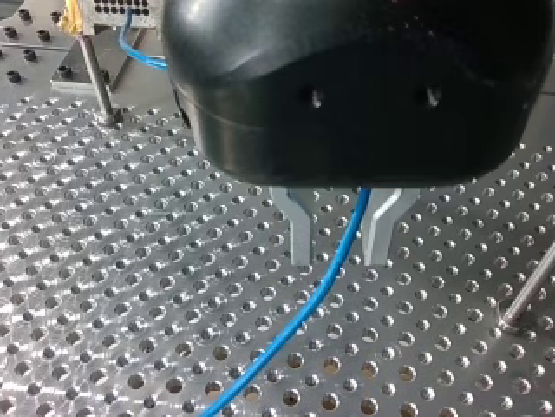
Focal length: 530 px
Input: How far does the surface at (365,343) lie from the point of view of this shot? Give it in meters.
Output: 0.289 meters
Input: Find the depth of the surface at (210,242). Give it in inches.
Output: 13.1 inches
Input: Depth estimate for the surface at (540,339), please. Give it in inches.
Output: 11.4 inches
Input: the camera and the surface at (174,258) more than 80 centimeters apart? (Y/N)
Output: N
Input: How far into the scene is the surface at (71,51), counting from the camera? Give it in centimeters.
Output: 45.7 centimeters
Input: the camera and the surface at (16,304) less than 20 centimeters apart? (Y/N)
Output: N
